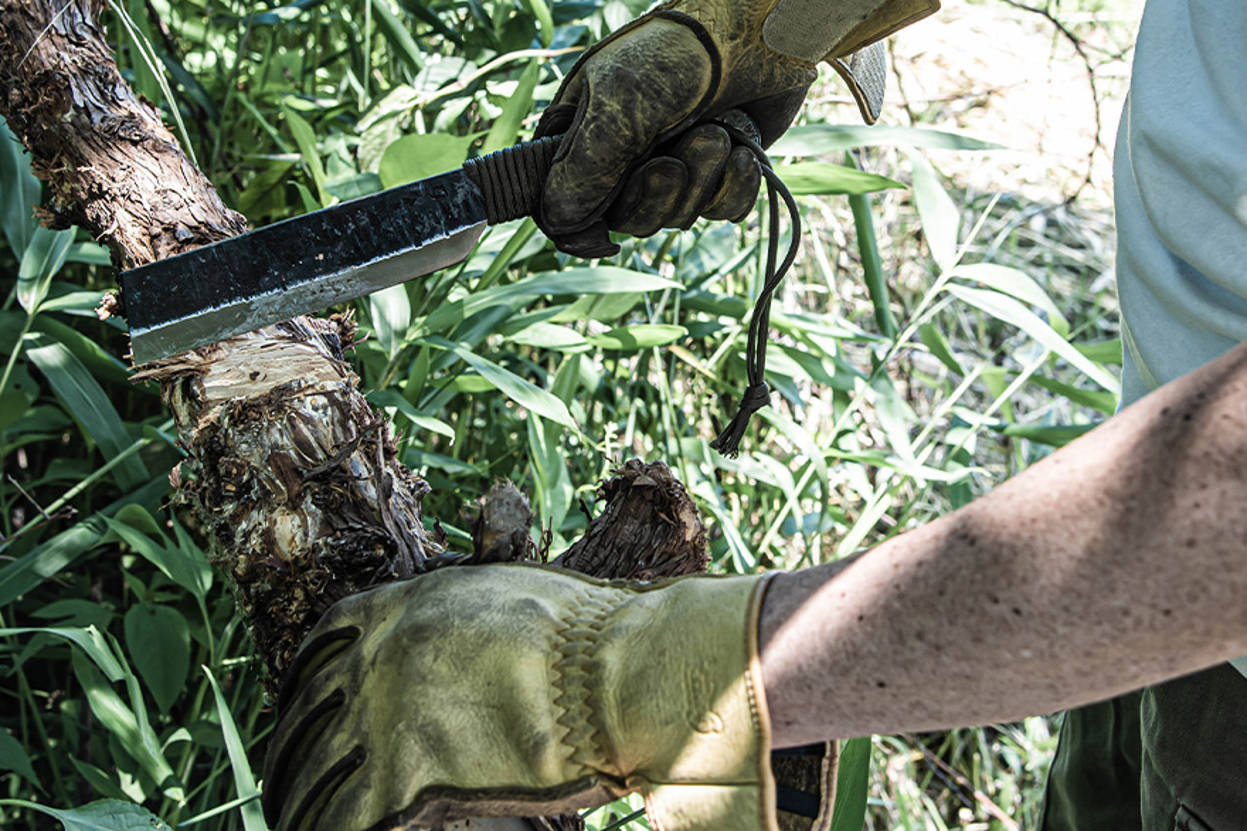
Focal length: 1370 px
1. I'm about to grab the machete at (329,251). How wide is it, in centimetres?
4.5 cm
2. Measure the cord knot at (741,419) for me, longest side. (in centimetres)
4.5 cm
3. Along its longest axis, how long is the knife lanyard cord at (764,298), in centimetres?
16.3 cm
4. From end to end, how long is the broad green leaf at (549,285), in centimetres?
18.6 cm
